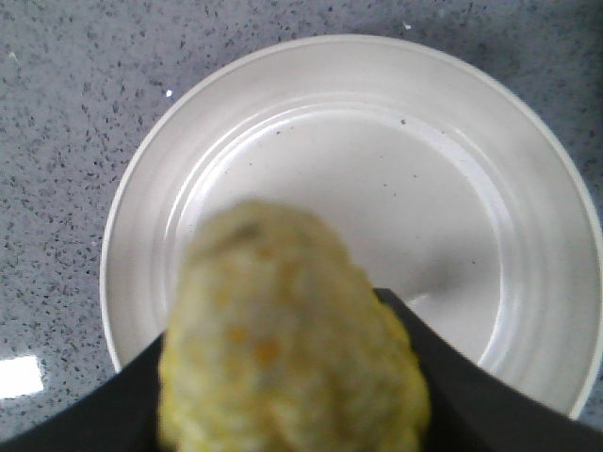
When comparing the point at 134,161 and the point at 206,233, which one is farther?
the point at 134,161

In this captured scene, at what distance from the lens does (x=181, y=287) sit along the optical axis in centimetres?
7.8

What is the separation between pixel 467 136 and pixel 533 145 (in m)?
0.025

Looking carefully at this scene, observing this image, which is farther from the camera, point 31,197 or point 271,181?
point 31,197

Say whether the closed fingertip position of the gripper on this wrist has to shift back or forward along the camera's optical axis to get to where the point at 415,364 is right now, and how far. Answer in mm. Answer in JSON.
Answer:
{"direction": "back", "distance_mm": 37}

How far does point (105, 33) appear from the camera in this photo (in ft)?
0.764

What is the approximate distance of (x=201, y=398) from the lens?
0.076 meters

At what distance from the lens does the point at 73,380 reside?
235mm

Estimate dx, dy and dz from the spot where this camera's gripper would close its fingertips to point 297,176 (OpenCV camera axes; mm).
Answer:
(2, -44, 91)

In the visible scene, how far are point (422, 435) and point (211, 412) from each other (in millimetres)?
34

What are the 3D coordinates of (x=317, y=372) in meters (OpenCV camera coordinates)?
(0.004, 0.025, 0.070)

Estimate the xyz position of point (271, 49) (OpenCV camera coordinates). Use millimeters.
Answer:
(-8, -67, 199)

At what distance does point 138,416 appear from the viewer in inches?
2.66

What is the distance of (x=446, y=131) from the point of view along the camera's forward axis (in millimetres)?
198

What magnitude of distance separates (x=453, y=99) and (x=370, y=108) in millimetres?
34

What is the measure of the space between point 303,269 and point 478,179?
0.483 feet

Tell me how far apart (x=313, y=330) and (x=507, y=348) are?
157 mm

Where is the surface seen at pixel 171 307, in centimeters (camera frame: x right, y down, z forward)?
(-5.2, 4.4, 20.2)

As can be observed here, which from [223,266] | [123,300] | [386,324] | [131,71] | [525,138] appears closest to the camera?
[223,266]

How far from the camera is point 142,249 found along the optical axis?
209mm

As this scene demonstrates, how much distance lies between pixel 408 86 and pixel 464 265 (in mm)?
81

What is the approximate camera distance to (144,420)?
0.218 ft

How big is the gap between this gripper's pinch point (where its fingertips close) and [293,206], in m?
0.097

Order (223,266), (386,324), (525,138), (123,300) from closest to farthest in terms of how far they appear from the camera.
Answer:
(223,266), (386,324), (525,138), (123,300)

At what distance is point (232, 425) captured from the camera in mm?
69

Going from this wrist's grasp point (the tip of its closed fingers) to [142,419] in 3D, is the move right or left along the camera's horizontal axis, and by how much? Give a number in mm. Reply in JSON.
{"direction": "left", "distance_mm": 21}

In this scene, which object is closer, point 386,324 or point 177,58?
point 386,324
